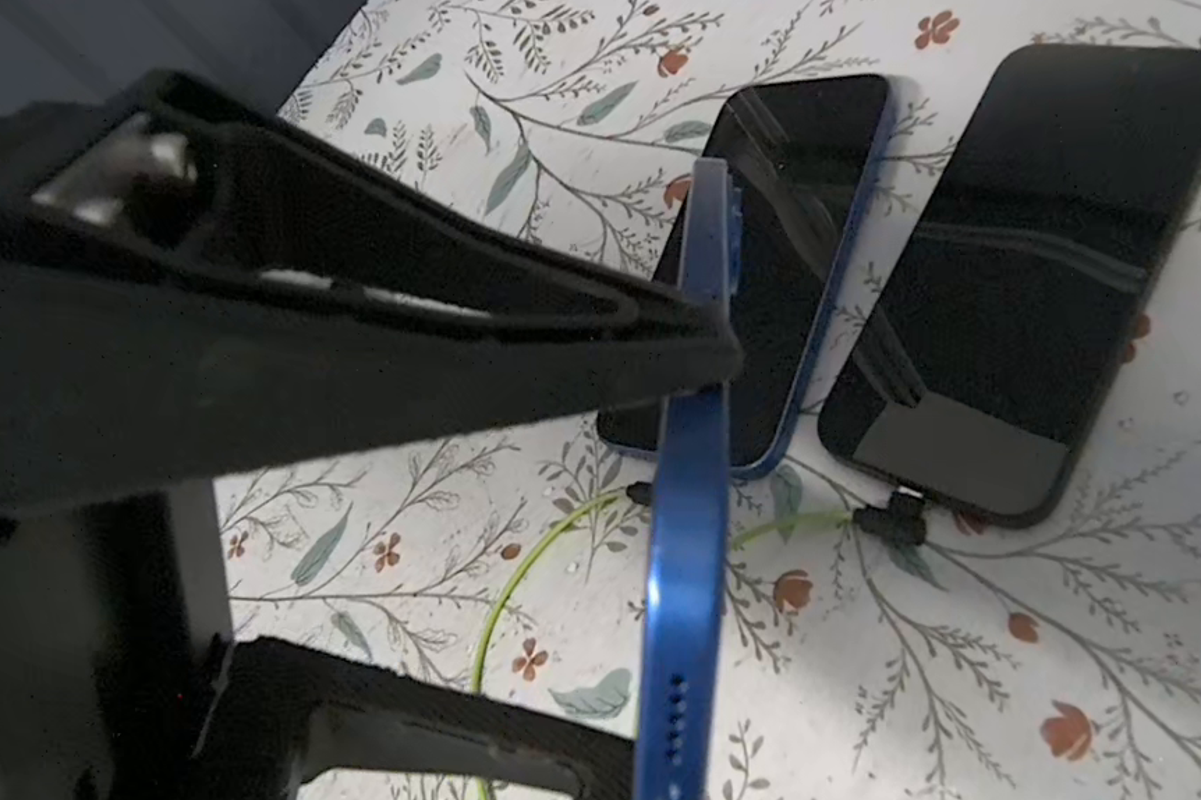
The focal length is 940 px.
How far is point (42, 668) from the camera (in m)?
0.10
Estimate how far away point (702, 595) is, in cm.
8.7
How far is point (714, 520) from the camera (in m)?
0.09
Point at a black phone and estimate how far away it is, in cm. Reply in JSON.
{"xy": [992, 344], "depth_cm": 26.5}
